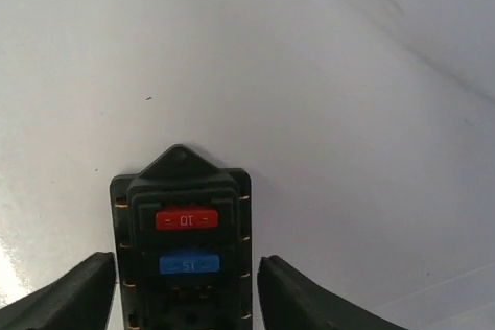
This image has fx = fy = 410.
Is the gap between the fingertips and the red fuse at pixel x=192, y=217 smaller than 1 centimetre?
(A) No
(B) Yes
(A) No
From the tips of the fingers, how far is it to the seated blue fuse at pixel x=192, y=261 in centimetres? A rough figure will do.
2 centimetres
